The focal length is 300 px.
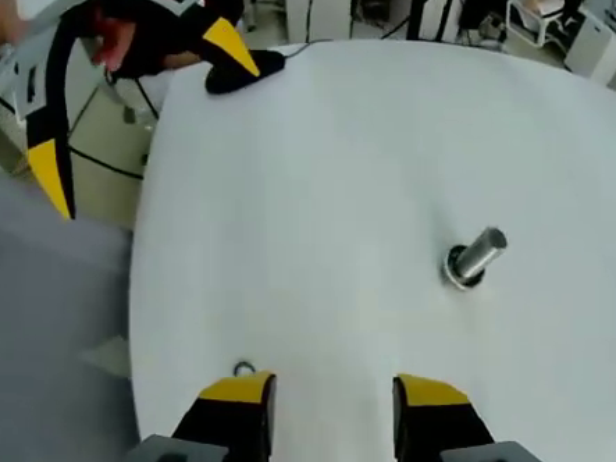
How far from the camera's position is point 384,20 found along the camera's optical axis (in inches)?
73.47

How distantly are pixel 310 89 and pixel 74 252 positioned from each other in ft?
1.01

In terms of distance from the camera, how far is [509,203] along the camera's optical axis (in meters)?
0.24

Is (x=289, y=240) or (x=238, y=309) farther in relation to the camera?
(x=289, y=240)

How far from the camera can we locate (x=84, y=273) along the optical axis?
209mm

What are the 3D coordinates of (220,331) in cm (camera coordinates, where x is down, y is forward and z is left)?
(7.4, 20.3, 6.6)

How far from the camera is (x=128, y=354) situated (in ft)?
0.70

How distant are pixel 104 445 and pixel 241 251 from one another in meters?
0.22

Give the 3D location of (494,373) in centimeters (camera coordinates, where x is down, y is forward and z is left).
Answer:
(10.7, 17.3, -14.2)

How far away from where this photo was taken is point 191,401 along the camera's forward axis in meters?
0.18

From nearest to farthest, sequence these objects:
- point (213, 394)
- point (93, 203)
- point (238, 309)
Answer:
1. point (213, 394)
2. point (238, 309)
3. point (93, 203)

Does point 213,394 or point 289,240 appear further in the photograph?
point 289,240

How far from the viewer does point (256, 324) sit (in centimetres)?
20.5

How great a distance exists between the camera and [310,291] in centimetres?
21.5

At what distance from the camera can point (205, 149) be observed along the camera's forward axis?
289mm

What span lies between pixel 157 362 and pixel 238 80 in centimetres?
31.9

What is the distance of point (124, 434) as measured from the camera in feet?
0.55

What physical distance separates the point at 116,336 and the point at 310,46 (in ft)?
1.45

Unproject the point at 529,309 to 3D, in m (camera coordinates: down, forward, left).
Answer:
(0.064, 0.193, -0.188)

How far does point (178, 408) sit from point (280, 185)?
204 millimetres

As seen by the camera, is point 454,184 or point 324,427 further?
point 454,184

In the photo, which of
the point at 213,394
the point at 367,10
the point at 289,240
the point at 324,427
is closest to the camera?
the point at 213,394

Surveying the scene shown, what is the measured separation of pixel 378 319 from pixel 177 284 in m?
0.16
